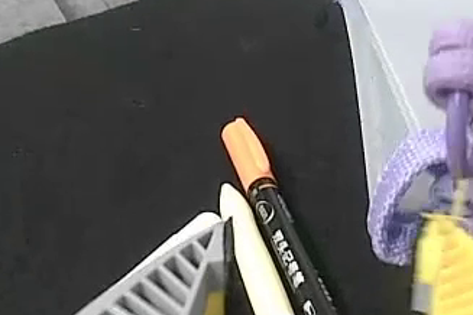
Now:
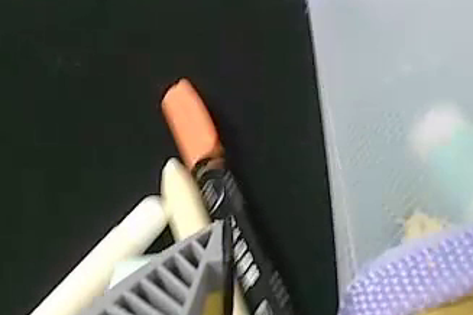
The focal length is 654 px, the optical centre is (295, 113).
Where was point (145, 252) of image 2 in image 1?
hidden
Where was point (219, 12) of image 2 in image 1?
[273, 66]
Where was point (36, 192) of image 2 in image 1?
[103, 205]
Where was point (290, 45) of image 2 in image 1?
[336, 96]
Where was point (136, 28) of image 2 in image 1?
[198, 75]
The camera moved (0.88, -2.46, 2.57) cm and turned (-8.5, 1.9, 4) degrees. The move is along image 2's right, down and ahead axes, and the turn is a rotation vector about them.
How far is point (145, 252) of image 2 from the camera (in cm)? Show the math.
Match in image 1: hidden, so can't triangulate
Depth by eye: about 20.3 cm
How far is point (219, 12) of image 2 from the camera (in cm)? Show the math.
Match in image 1: (273, 66)
Lens distortion: small
With the camera's turn undone = (273, 66) rotated by (8.5, -1.9, -4) degrees = (244, -31)
Parallax in y = -31 - 12 = -43 px
Pixels from centre = -31 - 113 = -144 px
Depth = (focal length * move down - pixels from centre * move ahead) / parallax = (654 * (-2.46) - (-144) * 2.57) / (-43) = (-1608.84 - (-370.08)) / (-43) = -1238.76 / (-43) = 28.8 cm
